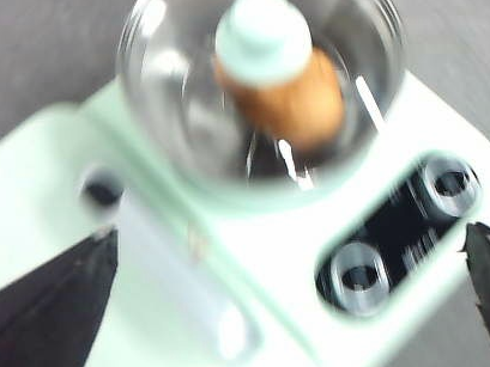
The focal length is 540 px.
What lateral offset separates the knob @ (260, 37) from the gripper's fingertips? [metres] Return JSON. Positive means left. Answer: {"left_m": 0.017}
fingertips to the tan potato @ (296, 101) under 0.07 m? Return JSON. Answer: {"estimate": false}
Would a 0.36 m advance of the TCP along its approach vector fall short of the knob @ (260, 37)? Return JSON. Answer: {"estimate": false}
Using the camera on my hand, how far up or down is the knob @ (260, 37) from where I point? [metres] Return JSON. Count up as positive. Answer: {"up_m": 0.012}
